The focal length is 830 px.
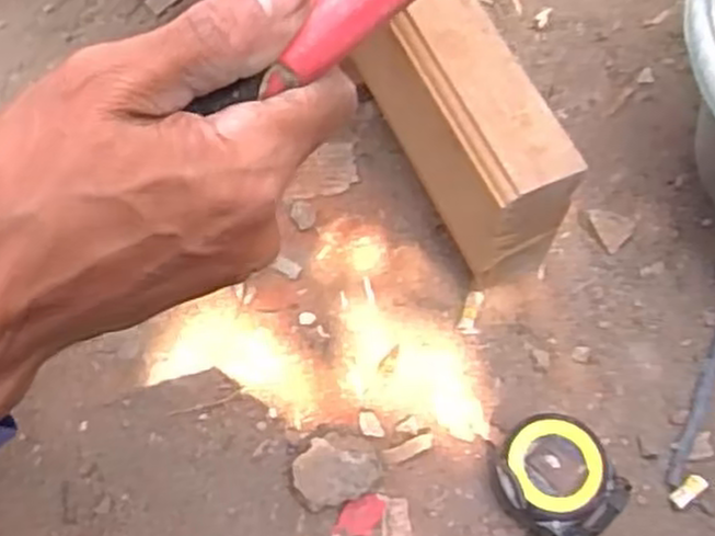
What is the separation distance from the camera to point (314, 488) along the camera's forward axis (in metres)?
0.532

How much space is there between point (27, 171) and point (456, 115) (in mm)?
306

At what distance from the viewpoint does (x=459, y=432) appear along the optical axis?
0.563 metres

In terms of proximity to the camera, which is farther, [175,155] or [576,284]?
[576,284]

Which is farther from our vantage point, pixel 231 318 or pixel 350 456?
pixel 231 318

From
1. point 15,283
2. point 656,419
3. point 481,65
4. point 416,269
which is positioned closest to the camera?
point 15,283

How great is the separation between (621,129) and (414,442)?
29.5 cm

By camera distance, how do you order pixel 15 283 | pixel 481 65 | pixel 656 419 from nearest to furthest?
pixel 15 283, pixel 481 65, pixel 656 419

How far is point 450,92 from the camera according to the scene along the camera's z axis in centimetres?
49.9

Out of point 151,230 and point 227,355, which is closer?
point 151,230

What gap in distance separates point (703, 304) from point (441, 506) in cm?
23.3

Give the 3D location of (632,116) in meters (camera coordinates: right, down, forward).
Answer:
(0.215, -0.118, 0.657)

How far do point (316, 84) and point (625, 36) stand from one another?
0.496 metres

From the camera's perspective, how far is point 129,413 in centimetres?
57.4

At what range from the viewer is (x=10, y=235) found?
235mm

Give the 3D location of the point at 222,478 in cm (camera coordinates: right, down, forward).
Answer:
(-9.0, 14.1, 55.6)

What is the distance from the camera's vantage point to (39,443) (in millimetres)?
566

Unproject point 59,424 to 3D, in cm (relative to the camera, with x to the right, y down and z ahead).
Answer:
(-20.5, 10.8, 57.1)

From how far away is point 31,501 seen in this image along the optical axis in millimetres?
549

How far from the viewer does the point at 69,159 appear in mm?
237

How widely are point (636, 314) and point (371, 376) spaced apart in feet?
0.627

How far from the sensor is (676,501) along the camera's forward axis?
534mm
